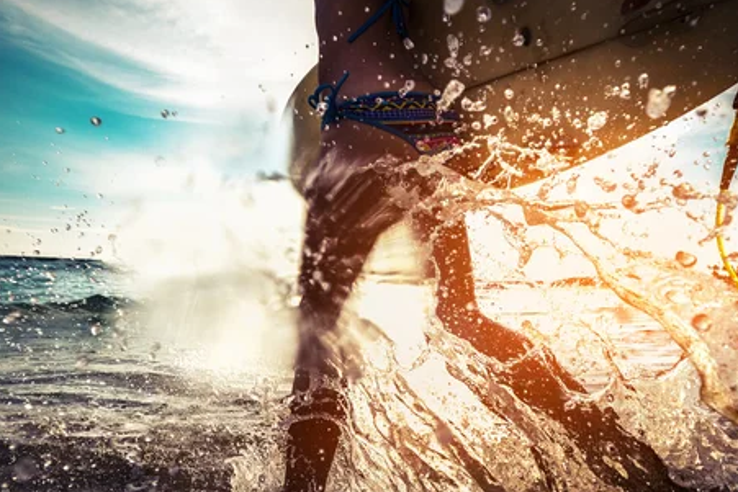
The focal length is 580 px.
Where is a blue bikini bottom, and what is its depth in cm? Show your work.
Position in the image: (393, 115)
Endpoints: (311, 95), (457, 131)
Size in the image = √((457 − 311)² + (131 − 95)²) = 150 px
True size ≈ 27.0 cm
Depth = focal length × true size / size in the image = 580 × 27.0 / 150 = 104.4 cm
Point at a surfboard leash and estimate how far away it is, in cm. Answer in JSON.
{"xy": [735, 152], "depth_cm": 114.0}
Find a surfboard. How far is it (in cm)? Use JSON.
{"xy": [589, 51], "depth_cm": 132.7}
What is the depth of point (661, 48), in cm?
125.9
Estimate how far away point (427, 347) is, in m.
1.342
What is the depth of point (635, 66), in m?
1.279
